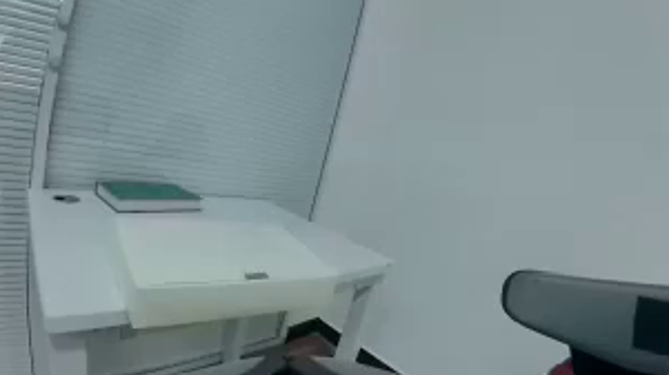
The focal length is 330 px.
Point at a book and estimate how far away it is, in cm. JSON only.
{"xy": [118, 194], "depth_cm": 80.5}
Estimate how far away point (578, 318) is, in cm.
10.3
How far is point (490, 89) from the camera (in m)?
1.09
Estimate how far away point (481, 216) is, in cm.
112.0
